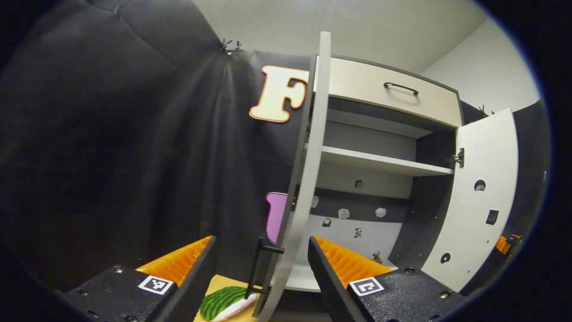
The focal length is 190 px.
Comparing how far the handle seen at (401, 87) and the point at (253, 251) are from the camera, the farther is the point at (253, 251).
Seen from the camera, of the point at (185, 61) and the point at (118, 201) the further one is the point at (185, 61).
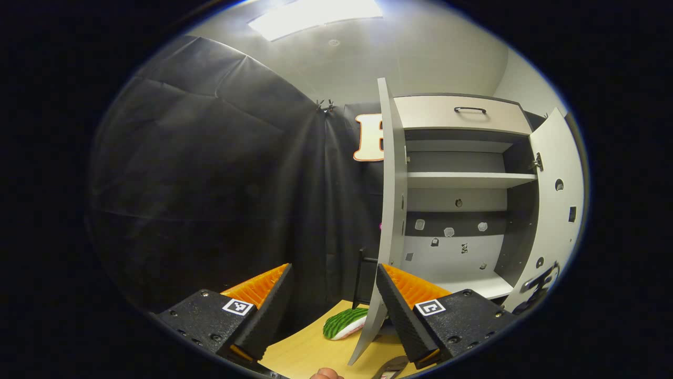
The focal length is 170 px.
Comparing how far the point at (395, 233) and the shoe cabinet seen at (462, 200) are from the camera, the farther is the shoe cabinet seen at (462, 200).
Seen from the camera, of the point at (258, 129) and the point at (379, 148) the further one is the point at (379, 148).
